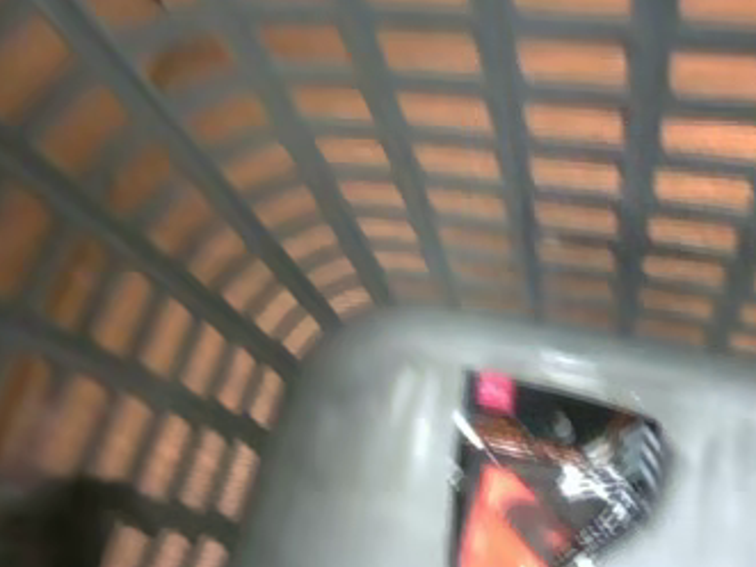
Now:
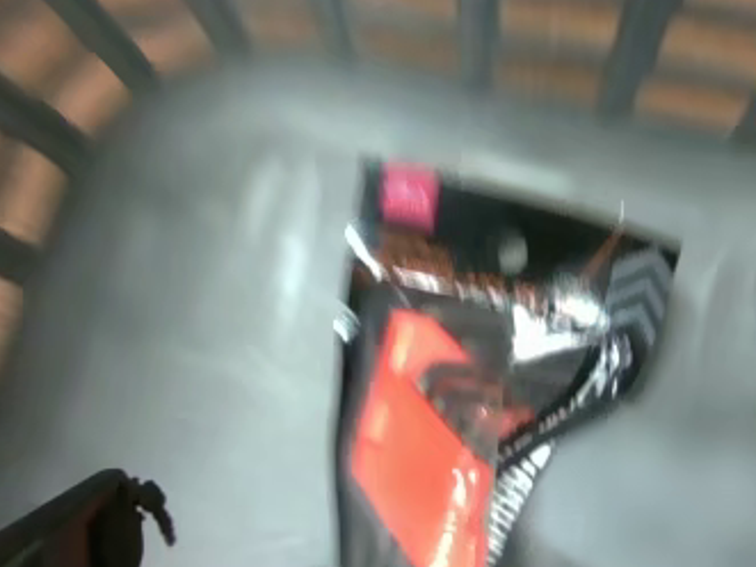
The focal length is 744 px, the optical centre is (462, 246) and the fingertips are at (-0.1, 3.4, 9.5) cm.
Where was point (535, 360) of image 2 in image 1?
[576, 498]
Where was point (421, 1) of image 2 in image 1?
[496, 280]
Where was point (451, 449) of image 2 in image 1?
[524, 557]
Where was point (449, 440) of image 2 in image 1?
[523, 552]
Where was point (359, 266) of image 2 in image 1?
[464, 438]
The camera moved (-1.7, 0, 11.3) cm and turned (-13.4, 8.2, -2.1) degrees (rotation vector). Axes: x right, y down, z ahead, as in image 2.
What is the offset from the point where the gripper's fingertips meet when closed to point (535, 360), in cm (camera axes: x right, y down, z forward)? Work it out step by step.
Same point in image 1: (576, 498)
Lens distortion: small
Without the rotation = (576, 498) rotated by (13.4, -8.2, 2.1) degrees = (460, 315)
Disparity in x = 460 - 535 = -75 px
Pixels from centre = 460 - 462 = -2 px
Depth = (focal length · move right - pixels from centre · move ahead) / disparity = (744 · (-1.7) - (-2) · 11.3) / (-75) = (-1264.8 - (-22.6)) / (-75) = -1242.2 / (-75) = 16.6 cm
Right of the camera = (x - centre x) · depth / focal length = (535 - 462) · 16.6 / 744 = 1.6 cm
Down from the camera = (y - centre y) · depth / focal length = (360 - 246) · 16.6 / 744 = 2.5 cm
From the fingertips = (right, down, depth) - fingertips = (1.6, 2.5, 16.6) - (-0.1, 3.4, 9.5) = (1.7, -0.9, 7.1) cm
If I closed now, would that point be between the fingertips? no
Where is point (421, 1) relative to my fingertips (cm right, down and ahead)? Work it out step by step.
Same point in image 1: (496, 280)
Lens distortion: small
Without the rotation = (496, 280) rotated by (13.4, -8.2, 2.1) degrees = (390, 103)
Disparity in y = 103 - 1 = 102 px
Pixels from centre = 103 - 246 = -143 px
Depth = (focal length · move down - pixels from centre · move ahead) / disparity = (744 · 0 - (-143) · 11.3) / 102 = (0 - (-1615.9)) / 102 = 1615.9 / 102 = 15.8 cm
Right of the camera = (x - centre x) · depth / focal length = (421 - 462) · 15.8 / 744 = -0.9 cm
Down from the camera = (y - centre y) · depth / focal length = (1 - 246) · 15.8 / 744 = -5.2 cm
From the fingertips = (right, down, depth) - fingertips = (-0.9, -5.2, 15.8) - (-0.1, 3.4, 9.5) = (-0.8, -8.6, 6.3) cm
If I closed now, would that point be between the fingertips? no
